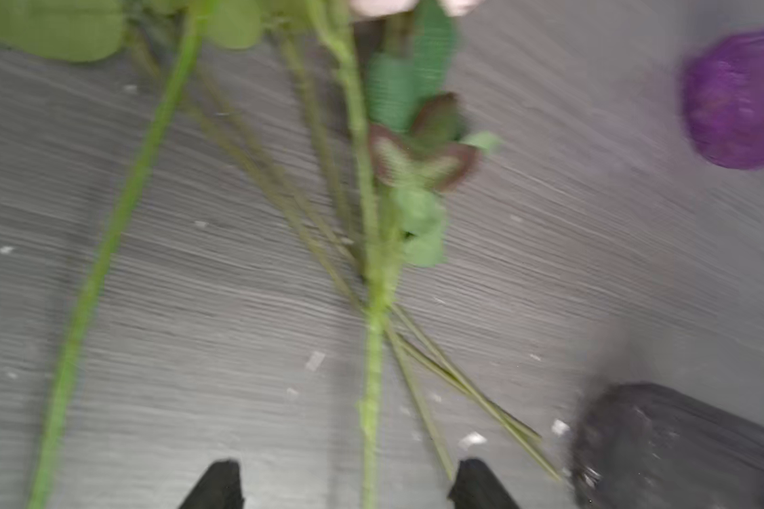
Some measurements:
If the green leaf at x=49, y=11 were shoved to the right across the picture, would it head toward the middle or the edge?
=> the middle
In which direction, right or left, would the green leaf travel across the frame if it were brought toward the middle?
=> right
